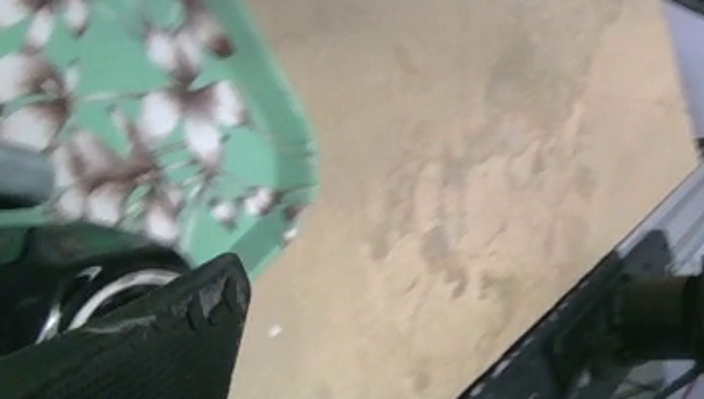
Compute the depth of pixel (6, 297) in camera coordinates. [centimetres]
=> Its depth is about 23.7 centimetres.
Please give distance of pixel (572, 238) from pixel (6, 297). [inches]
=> It comes to 17.7 inches.
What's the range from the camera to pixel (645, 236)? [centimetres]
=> Its depth is about 68.7 centimetres.
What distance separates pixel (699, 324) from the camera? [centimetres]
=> Pixel (699, 324) sits about 56.0 centimetres away.
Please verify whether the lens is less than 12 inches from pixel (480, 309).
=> No
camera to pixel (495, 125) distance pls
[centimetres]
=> Pixel (495, 125) sits about 55.8 centimetres away.
